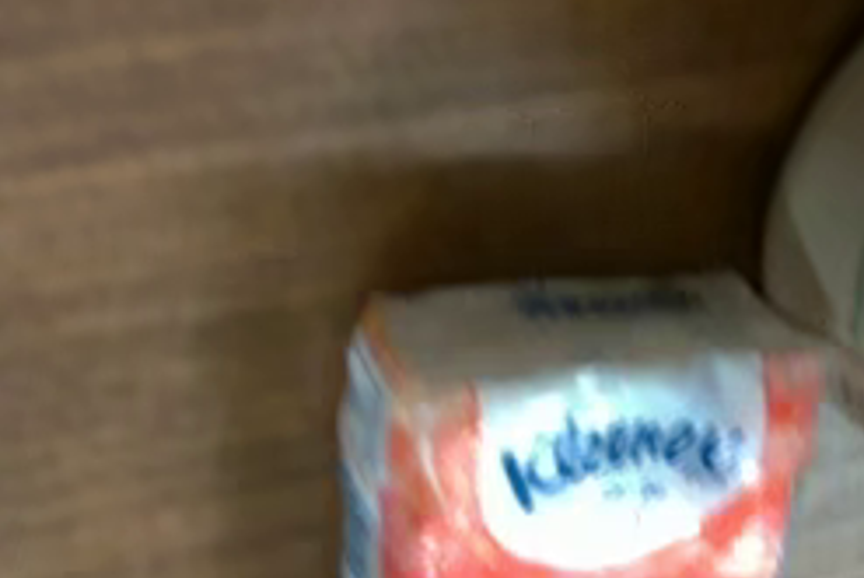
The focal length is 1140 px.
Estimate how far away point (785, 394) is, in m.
0.131
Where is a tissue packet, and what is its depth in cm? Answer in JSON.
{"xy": [575, 422], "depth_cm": 12.2}
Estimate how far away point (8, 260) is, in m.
0.117
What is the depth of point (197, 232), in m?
0.123
